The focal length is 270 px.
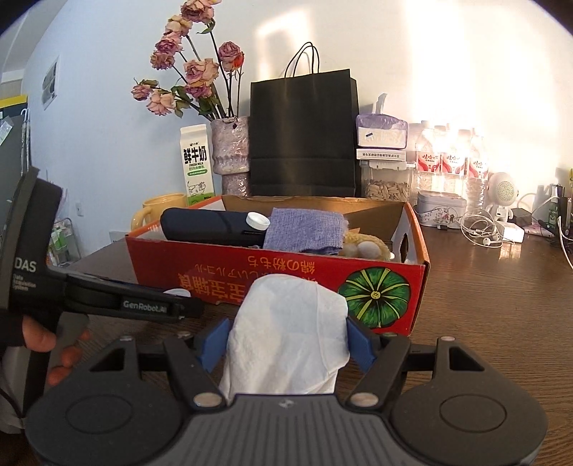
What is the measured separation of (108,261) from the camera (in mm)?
410

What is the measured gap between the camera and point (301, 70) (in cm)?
57.3

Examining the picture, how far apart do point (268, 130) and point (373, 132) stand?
0.816 feet

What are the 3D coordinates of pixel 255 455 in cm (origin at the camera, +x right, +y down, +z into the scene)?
(-0.6, 3.6, 3.9)

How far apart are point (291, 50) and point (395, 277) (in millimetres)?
689

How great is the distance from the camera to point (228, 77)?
1.762ft

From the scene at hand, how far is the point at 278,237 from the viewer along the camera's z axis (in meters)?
0.314

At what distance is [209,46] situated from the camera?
62.6 cm

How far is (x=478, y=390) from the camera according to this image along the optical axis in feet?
0.162

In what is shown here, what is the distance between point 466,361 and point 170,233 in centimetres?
27.6

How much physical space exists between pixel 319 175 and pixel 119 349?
55.5 centimetres

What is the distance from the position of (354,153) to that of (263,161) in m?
0.223

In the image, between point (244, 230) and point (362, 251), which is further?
point (244, 230)

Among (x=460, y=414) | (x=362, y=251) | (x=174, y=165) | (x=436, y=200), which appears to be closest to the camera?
(x=460, y=414)

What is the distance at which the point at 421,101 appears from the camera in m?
0.501

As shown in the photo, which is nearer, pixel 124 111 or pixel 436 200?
pixel 436 200

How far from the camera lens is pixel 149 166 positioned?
908 millimetres

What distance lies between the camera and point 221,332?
0.369 feet

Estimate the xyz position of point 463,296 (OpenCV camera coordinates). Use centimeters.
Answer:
(20.5, 4.4, 25.9)

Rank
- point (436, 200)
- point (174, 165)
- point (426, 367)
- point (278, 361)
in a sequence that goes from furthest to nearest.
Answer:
point (174, 165) > point (436, 200) > point (278, 361) > point (426, 367)

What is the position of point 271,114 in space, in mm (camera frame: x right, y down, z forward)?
(-37, -339, 561)

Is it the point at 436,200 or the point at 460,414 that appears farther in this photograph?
the point at 436,200

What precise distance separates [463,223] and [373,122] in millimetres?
282
